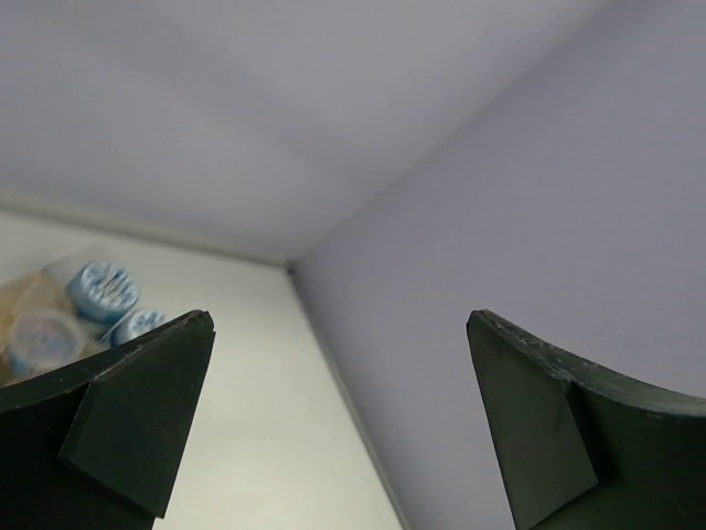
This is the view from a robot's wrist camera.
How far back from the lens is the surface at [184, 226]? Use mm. Depth: 714 mm.
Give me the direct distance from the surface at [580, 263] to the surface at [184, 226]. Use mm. Close to 642 mm.
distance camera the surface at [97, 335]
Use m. The surface at [97, 335] sits about 0.44 m away.
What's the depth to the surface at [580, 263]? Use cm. It's about 68 cm away.
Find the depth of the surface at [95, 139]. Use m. That's 0.51 m.
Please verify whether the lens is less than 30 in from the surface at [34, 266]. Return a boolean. true
